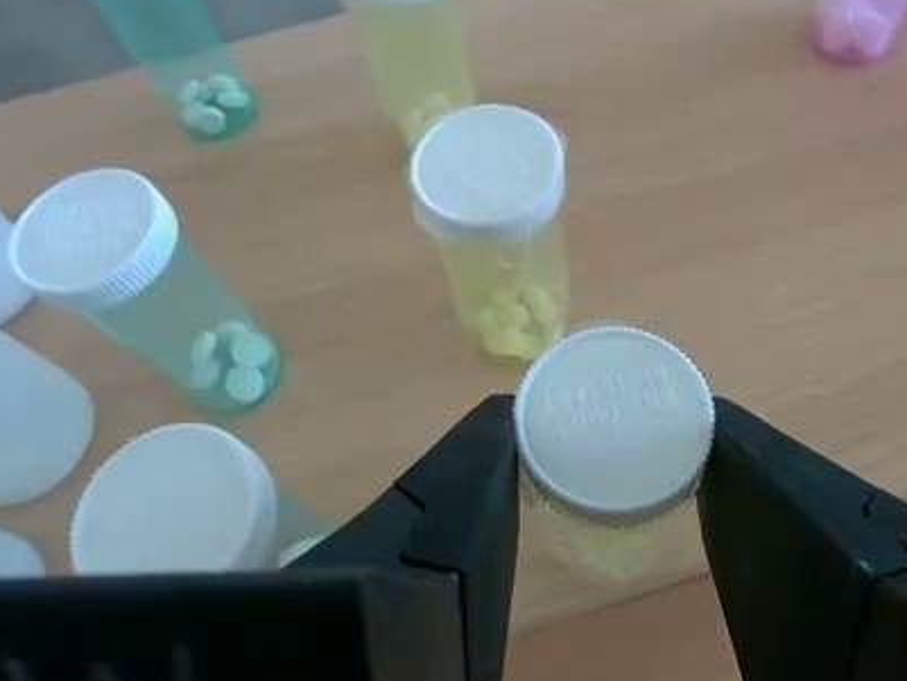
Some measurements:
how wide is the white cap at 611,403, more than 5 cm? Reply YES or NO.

NO.

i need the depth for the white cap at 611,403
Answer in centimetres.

Approximately 9.7 cm.

